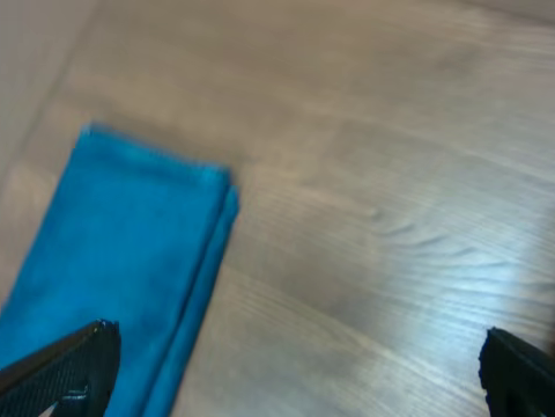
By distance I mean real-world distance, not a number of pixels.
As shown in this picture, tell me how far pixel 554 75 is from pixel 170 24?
18.31 inches

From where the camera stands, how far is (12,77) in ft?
1.805

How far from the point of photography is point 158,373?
15.17 inches

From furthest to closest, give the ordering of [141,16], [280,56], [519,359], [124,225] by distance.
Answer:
[141,16], [280,56], [124,225], [519,359]

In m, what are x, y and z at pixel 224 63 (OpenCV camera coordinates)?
(-0.065, -0.182, 0.475)

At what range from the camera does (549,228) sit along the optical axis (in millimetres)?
350

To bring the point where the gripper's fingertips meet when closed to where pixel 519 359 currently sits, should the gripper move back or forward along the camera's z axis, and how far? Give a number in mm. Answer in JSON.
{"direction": "back", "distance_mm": 20}

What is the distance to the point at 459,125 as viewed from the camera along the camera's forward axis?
39.0 centimetres

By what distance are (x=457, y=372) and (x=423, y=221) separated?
0.485ft

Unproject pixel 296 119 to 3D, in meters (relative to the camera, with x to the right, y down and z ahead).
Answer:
(0.023, -0.103, 0.436)

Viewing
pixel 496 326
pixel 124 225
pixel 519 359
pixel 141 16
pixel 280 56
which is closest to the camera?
pixel 519 359

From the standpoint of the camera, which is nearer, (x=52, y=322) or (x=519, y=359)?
(x=519, y=359)

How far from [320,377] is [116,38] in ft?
1.652

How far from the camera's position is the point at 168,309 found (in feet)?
1.243

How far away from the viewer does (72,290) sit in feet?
1.342

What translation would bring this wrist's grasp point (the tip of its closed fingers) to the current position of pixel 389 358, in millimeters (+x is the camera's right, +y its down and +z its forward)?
(106, 114, 268)

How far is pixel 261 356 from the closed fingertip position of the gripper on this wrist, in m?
0.323

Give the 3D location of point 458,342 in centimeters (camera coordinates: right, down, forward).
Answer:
(17.5, 12.9, 35.1)

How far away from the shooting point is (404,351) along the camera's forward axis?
0.361m

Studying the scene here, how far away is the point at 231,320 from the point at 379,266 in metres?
0.168

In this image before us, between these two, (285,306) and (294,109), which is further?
(294,109)

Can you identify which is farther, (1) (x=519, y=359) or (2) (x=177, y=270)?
(2) (x=177, y=270)

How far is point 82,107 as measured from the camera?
0.514 metres

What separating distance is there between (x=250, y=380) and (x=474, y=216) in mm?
287

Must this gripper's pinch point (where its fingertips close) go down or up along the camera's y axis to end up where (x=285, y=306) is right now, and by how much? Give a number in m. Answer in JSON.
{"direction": "down", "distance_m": 0.070}

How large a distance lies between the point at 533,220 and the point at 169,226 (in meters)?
0.365

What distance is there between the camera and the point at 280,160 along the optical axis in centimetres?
43.1
